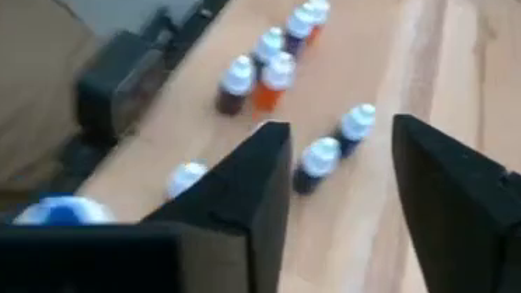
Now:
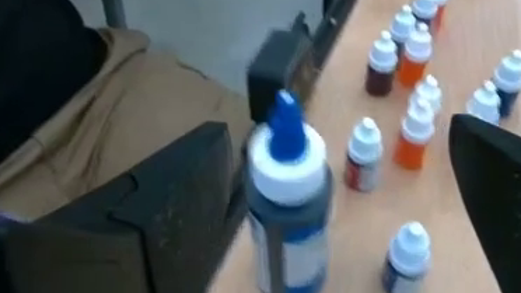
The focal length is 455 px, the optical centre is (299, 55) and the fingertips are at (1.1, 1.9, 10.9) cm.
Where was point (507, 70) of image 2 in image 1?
[355, 121]
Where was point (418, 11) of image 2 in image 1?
[291, 31]
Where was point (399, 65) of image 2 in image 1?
[254, 89]
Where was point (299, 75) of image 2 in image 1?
[139, 87]
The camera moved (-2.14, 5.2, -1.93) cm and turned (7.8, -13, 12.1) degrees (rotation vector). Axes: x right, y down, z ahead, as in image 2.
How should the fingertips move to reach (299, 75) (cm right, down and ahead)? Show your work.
Match in image 1: (139, 87)
Lens distortion: small
Without the rotation = (139, 87) rotated by (-7.8, 13, -12.1) degrees = (262, 168)
Shift in y = 168 - 75 = 93 px
Pixels from centre = 168 - 55 = 113 px
Depth = (focal length × move down - pixels from centre × move ahead) / shift = (455 × 5.2 - 113 × (-1.93)) / 93 = (2366 - (-218.09)) / 93 = 2584.09 / 93 = 27.8 cm
Right of the camera = (x - centre x) × depth / focal length = (299 - 299) × 27.8 / 455 = 0.0 cm
Down from the camera = (y - centre y) × depth / focal length = (75 - 55) × 27.8 / 455 = 1.2 cm
From the fingertips = (right, down, depth) - fingertips = (0.0, 1.2, 27.8) - (1.1, 1.9, 10.9) = (-1.1, -0.7, 16.9) cm
Between the fingers? no
